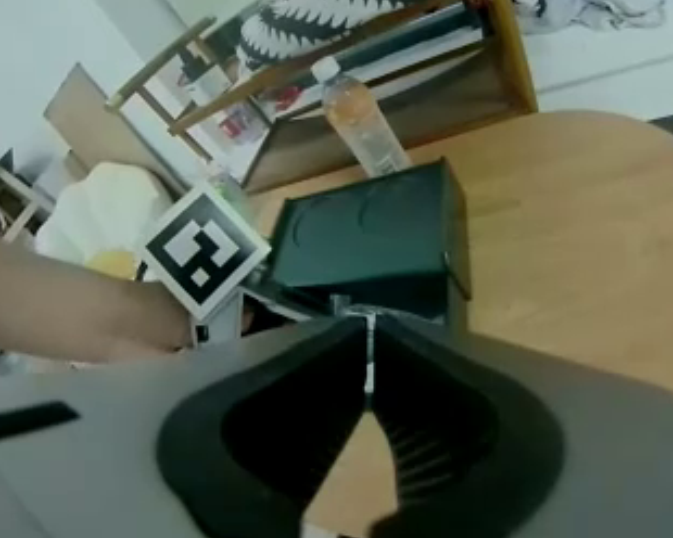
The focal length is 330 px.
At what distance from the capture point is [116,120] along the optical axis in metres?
1.126

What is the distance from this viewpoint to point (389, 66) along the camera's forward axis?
0.854 metres

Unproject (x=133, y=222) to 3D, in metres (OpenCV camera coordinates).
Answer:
(-0.872, -0.154, 1.318)

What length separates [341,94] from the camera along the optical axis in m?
0.339

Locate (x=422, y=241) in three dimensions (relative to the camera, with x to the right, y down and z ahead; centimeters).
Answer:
(8.4, -2.5, 32.0)

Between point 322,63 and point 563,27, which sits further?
point 563,27

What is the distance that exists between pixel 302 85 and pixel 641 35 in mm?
1084

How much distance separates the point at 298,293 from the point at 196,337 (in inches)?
3.56

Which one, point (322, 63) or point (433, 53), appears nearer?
point (322, 63)

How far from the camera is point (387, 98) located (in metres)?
0.656

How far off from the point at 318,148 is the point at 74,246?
143.8 centimetres

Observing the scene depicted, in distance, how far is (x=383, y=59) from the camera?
2.989 feet

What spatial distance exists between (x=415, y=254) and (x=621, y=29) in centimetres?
69.4

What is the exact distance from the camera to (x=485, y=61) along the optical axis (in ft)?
1.716

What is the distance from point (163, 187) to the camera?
1.343 meters

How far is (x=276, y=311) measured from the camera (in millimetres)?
236

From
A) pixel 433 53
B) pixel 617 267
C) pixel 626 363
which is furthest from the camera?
pixel 433 53

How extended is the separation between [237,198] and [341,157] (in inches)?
8.60

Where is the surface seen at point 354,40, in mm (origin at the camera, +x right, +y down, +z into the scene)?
(18, -286, 345)

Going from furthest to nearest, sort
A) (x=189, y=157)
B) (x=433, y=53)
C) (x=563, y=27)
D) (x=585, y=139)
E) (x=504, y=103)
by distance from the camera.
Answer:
(x=189, y=157), (x=433, y=53), (x=563, y=27), (x=504, y=103), (x=585, y=139)

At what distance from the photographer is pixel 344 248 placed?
0.380 m

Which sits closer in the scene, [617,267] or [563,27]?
[617,267]

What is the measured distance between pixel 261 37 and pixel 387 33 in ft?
2.335
